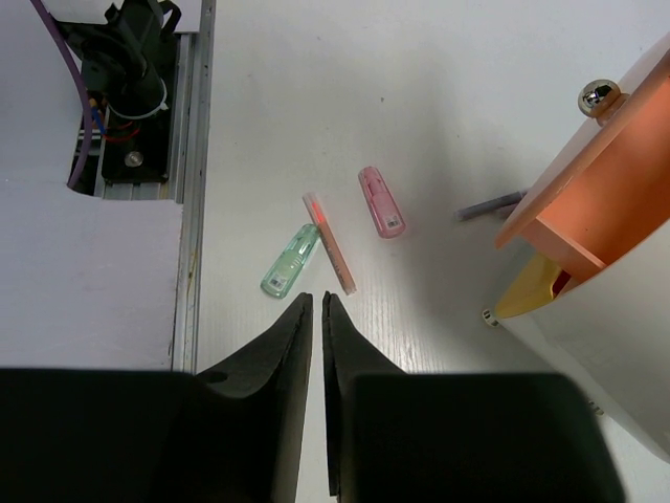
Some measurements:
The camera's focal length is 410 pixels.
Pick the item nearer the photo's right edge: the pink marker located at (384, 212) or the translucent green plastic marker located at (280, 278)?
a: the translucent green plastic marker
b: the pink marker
b
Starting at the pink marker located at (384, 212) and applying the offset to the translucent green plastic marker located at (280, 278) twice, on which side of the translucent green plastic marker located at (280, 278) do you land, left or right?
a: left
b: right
a
